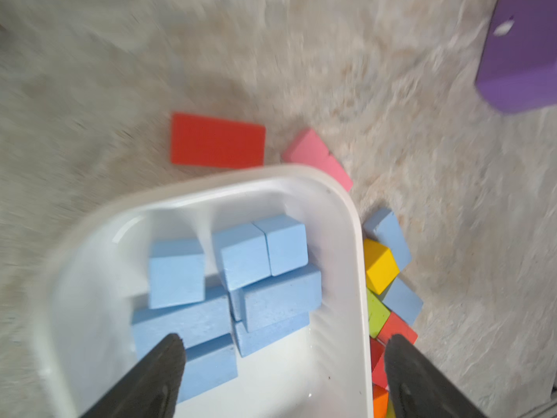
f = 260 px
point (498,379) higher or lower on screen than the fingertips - lower
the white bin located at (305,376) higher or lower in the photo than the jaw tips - lower
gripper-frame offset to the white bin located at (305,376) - right: 18 millimetres, down: 158 millimetres, forward: 82 millimetres
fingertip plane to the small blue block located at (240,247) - 69 millimetres
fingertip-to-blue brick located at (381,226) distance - 164 millimetres
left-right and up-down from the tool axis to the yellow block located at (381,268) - right: 82 millimetres, down: 67 millimetres
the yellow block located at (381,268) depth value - 225 millimetres
